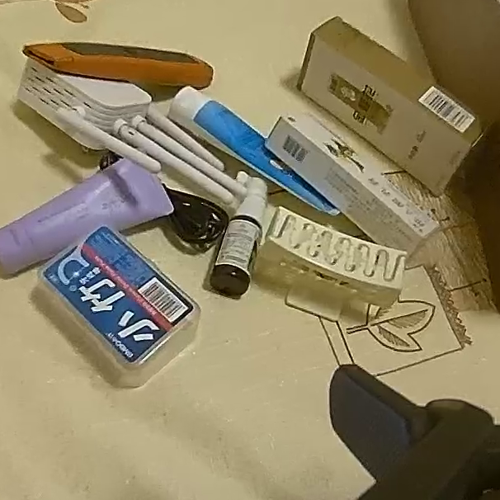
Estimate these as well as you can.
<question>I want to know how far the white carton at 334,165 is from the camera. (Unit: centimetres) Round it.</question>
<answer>39 cm</answer>
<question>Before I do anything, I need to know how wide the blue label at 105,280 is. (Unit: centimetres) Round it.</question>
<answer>5 cm</answer>
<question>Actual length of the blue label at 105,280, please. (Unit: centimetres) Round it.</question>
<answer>8 cm</answer>
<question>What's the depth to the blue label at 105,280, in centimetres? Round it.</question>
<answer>34 cm</answer>
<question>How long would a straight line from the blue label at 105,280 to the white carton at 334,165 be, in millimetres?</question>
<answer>167 mm</answer>
